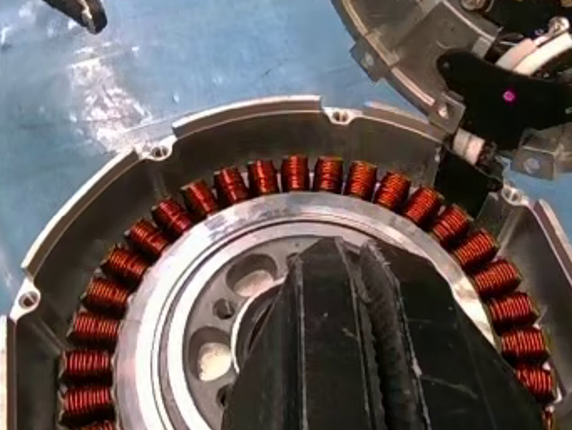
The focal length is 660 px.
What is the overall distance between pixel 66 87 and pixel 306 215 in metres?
0.08

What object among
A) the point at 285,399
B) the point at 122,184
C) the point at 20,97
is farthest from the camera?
the point at 20,97

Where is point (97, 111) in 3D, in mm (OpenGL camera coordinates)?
(-45, 25, -157)

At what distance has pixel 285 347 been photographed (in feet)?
0.23

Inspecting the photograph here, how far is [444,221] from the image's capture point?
0.364 ft

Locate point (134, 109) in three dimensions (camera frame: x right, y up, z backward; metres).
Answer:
(-0.036, 0.025, -0.157)

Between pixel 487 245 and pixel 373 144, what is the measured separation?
2.7cm

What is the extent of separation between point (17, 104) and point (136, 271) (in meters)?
0.07

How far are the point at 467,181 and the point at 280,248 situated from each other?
0.03 m

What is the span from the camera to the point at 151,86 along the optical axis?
0.16 m

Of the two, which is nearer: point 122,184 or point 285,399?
point 285,399

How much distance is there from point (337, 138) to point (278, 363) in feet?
0.20

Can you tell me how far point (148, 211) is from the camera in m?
0.12

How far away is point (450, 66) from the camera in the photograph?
0.346 ft

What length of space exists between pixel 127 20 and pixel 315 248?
10.5 cm

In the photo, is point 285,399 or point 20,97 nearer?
point 285,399

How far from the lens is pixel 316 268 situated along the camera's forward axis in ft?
0.29

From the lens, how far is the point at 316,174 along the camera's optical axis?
11.8 cm

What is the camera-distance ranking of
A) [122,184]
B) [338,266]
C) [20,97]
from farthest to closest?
[20,97]
[122,184]
[338,266]

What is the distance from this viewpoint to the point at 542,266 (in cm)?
10.9

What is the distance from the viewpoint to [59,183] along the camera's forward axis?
145 millimetres

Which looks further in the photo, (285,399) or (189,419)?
(189,419)

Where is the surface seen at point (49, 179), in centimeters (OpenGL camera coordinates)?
(-5.2, 0.8, -14.6)
